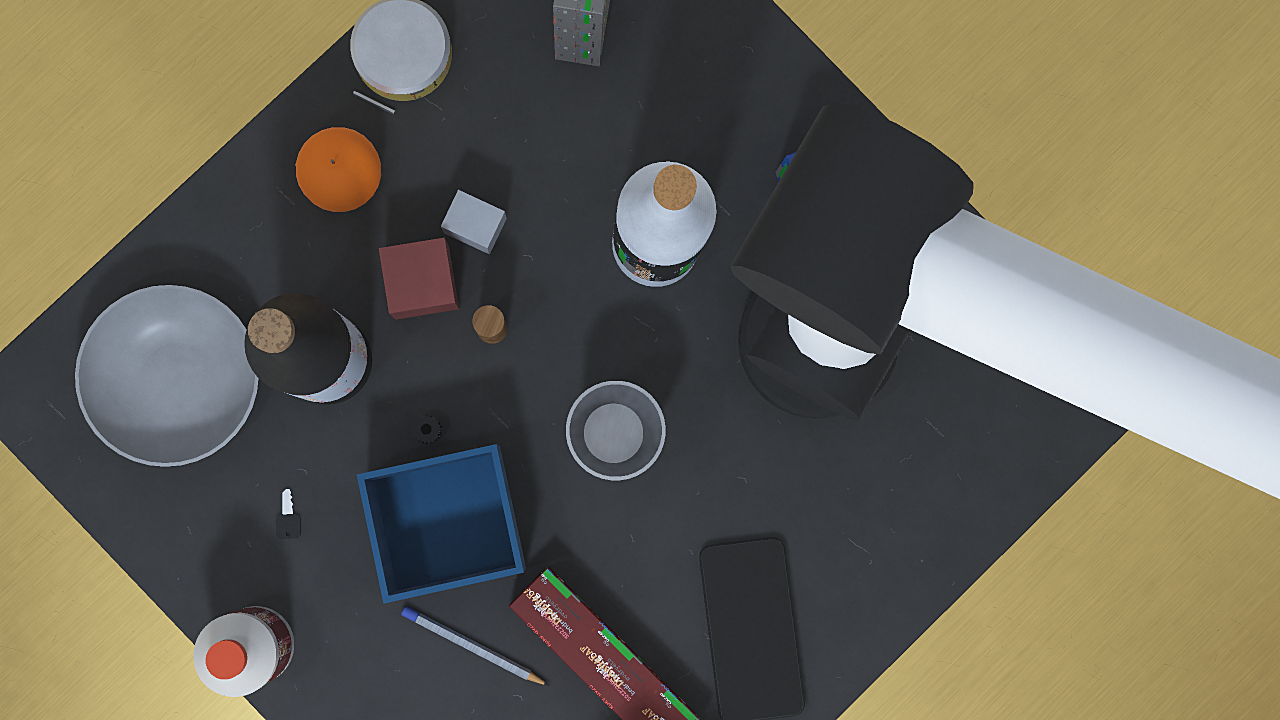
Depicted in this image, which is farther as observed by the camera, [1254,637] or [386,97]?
[1254,637]

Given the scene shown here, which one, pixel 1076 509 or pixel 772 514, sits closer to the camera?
pixel 772 514

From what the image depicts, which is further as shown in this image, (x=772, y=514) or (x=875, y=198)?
(x=772, y=514)

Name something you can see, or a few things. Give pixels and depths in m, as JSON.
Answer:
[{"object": "pencil", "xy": [471, 645], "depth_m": 1.532}, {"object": "bottle", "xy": [243, 651], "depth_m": 1.403}]

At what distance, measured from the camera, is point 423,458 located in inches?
61.02

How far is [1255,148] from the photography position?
8.242 ft

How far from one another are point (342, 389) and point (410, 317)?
0.12 meters

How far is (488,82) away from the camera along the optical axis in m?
1.57

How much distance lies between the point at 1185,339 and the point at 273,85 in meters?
1.66

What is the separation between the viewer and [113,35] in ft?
8.08

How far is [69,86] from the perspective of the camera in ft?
8.06

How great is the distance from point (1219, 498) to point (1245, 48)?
62.9cm

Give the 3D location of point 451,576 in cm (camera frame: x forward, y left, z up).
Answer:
(154.1, 16.1, -18.5)

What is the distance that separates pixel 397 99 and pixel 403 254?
0.15 m

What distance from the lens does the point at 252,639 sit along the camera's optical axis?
1.43m

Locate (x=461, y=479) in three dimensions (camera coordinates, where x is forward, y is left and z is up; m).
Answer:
(1.547, 0.153, -0.102)

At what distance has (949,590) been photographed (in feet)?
5.12

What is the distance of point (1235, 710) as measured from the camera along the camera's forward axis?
96.69 inches
